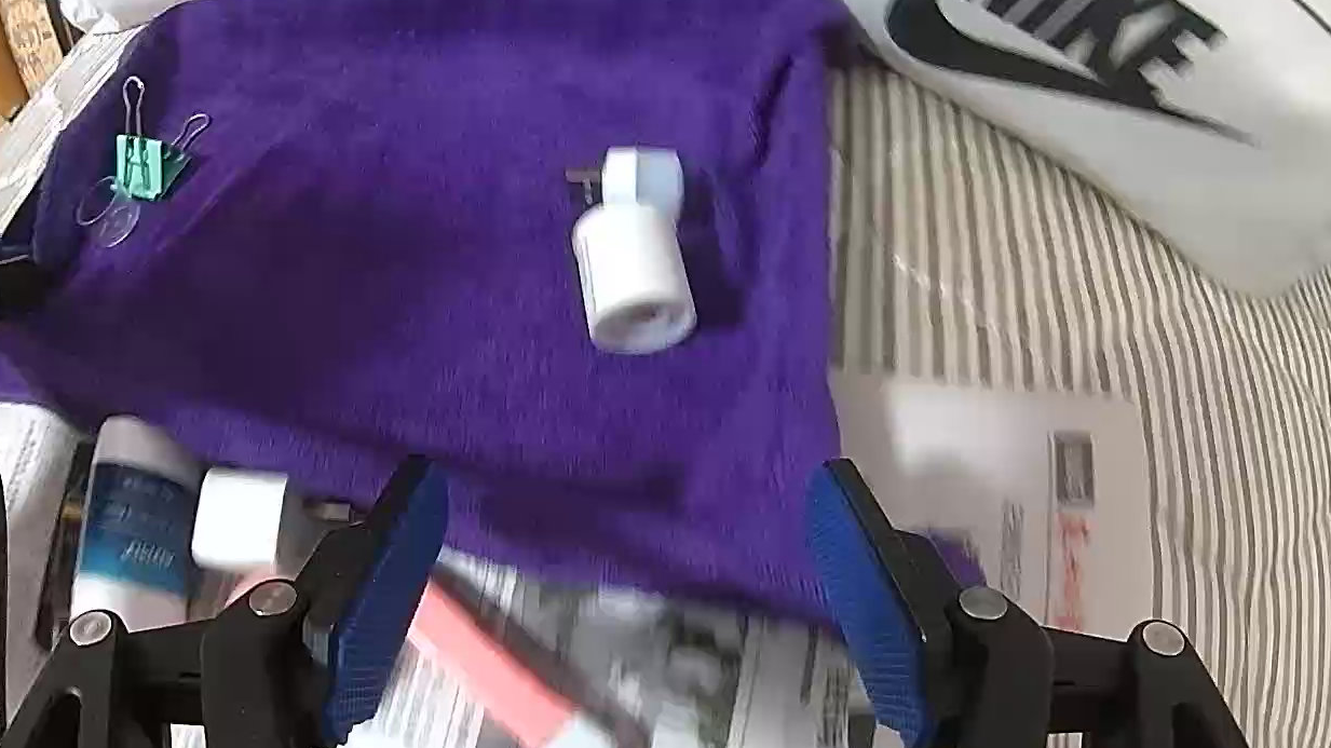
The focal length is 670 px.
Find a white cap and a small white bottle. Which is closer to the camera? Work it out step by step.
White cap: at (642, 180), depth ~ 19.4 cm
Small white bottle: at (635, 274), depth ~ 17.0 cm
Compare the depths: 17.0 < 19.4
Closer to the camera: small white bottle
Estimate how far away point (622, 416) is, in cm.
17.6
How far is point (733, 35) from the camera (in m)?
0.233
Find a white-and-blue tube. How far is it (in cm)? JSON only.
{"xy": [128, 524], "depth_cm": 13.6}
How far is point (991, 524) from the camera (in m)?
0.150
